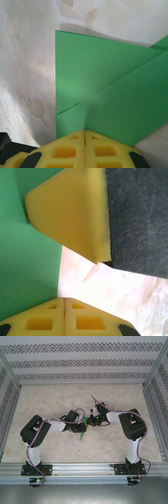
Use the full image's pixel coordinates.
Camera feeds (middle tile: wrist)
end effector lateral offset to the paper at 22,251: Left by 0.019 metres.
